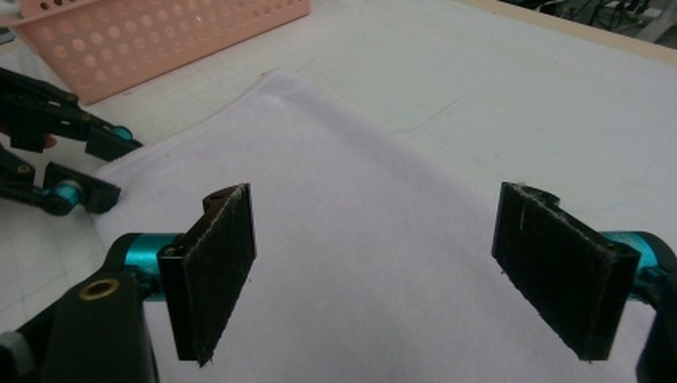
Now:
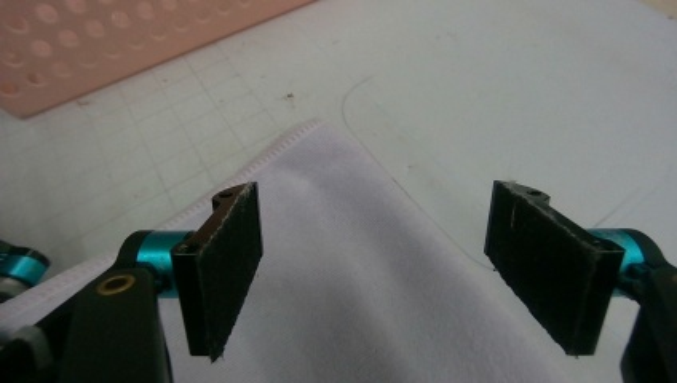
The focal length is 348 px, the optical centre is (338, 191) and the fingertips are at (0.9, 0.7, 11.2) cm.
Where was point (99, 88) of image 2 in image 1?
[138, 84]
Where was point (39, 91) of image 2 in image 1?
[101, 84]
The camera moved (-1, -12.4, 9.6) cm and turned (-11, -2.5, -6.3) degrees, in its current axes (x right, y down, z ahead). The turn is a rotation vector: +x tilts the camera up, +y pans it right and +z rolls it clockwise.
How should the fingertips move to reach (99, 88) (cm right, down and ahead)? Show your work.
Match in image 1: (138, 84)
Lens distortion: small
Without the rotation = (138, 84) rotated by (11, 2.5, 6.3) degrees = (159, -14)
Shift in y = -14 - 88 = -102 px
Pixels from centre = -14 - 191 = -205 px
Depth = (focal length * move down - pixels from centre * move ahead) / shift = (348 * (-12.4) - (-205) * 9.6) / (-102) = (-4315.2 - (-1968)) / (-102) = -2347.2 / (-102) = 23.0 cm
Right of the camera = (x - centre x) * depth / focal length = (99 - 338) * 23.0 / 348 = -15.8 cm
Down from the camera = (y - centre y) * depth / focal length = (88 - 191) * 23.0 / 348 = -6.8 cm
Offset = (right, down, depth) - fingertips = (-15.8, -6.8, 23.0) - (0.9, 0.7, 11.2) = (-16.7, -7.5, 11.8) cm
Between the fingers? no
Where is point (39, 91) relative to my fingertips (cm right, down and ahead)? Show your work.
Match in image 1: (101, 84)
Lens distortion: small
Without the rotation = (101, 84) rotated by (11, 2.5, 6.3) degrees = (120, -17)
Shift in y = -17 - 91 = -108 px
Pixels from centre = -17 - 191 = -208 px
Depth = (focal length * move down - pixels from centre * move ahead) / shift = (348 * (-12.4) - (-208) * 9.6) / (-108) = (-4315.2 - (-1996.8)) / (-108) = -2318.4 / (-108) = 21.5 cm
Right of the camera = (x - centre x) * depth / focal length = (39 - 338) * 21.5 / 348 = -18.5 cm
Down from the camera = (y - centre y) * depth / focal length = (91 - 191) * 21.5 / 348 = -6.2 cm
Offset = (right, down, depth) - fingertips = (-18.5, -6.2, 21.5) - (0.9, 0.7, 11.2) = (-19.4, -6.9, 10.3) cm
Between the fingers? no
